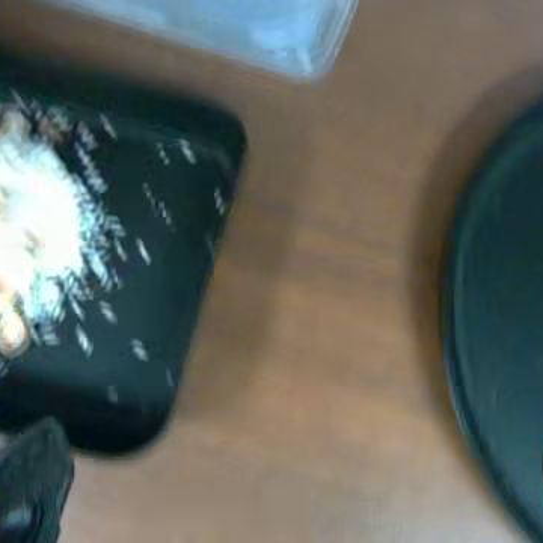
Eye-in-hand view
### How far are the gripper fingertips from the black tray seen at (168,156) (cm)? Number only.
23.8

